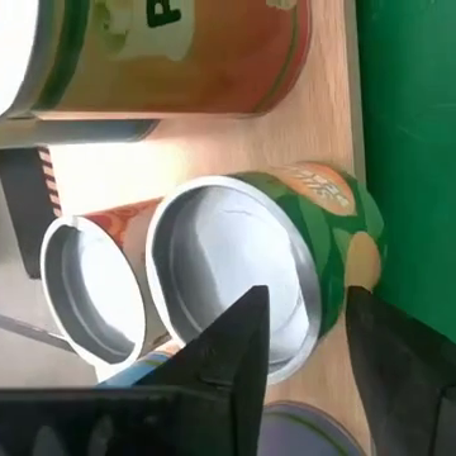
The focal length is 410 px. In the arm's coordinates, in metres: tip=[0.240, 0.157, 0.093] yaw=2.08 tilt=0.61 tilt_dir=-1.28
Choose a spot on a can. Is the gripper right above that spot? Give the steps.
Can: at (260, 248)
Spot straight below the gripper: (312, 301)
Error right in the image ≈ -0.024 m
Error up in the image ≈ 0.009 m
Image right, in the arm's axes = (cos(yaw), sin(yaw)) = (cos(2.08), sin(2.08)) = (-0.487, 0.873)
Image up, in the arm's axes = (-sin(yaw), cos(yaw)) = (-0.873, -0.487)
Move = error right × image right + error up × image up = -0.024 × (-0.487, 0.873) + 0.009 × (-0.873, -0.487) = (0.004, -0.025) m
Target = tip + move = (0.240, 0.157) + (0.004, -0.025) = (0.244, 0.132) m
Length of the move = √(0.004² + (-0.025)²) = 0.025 m
Lined up (within 0.02 m)? 0.025 ≥ 0.02, so no
